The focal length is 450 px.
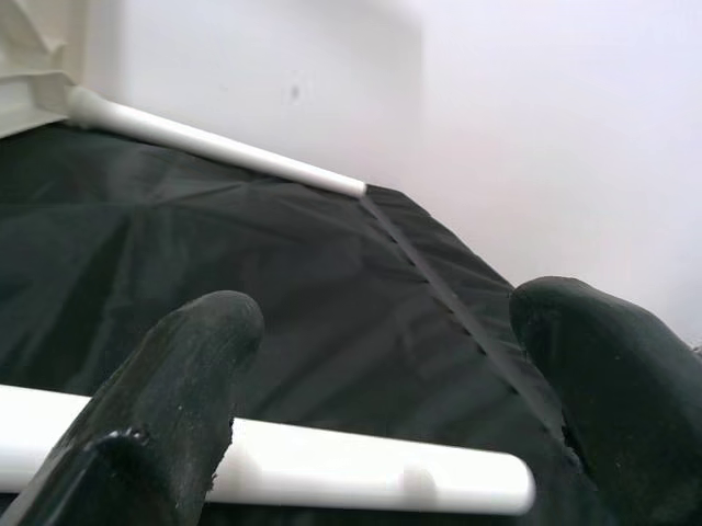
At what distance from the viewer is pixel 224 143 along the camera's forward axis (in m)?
0.595

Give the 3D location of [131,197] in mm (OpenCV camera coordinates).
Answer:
(-182, -46, 373)

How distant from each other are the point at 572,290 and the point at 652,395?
2.4 centimetres

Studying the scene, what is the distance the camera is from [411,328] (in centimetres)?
33.5

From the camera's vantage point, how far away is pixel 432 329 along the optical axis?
1.132 ft

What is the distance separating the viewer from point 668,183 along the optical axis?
839 mm

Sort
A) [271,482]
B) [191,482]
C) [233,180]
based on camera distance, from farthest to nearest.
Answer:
[233,180], [271,482], [191,482]

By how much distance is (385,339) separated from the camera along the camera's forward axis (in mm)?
308

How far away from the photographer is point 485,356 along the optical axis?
333mm

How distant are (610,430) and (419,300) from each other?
31.8 centimetres

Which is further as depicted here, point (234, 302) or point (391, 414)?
point (391, 414)

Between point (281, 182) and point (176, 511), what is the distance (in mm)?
543

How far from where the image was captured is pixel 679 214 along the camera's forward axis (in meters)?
0.870

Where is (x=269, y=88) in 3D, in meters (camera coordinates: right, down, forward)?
(-0.113, -0.234, 0.632)

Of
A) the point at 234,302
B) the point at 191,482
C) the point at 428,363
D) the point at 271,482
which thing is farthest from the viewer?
the point at 428,363

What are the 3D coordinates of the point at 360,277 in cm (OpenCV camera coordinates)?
(1.0, 2.1, 38.4)

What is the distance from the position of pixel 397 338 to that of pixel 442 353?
34 millimetres

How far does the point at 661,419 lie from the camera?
60 millimetres

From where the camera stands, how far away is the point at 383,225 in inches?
21.95

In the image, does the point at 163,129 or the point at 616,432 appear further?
the point at 163,129

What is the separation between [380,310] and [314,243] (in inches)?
4.19

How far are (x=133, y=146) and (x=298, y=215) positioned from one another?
8.72 inches
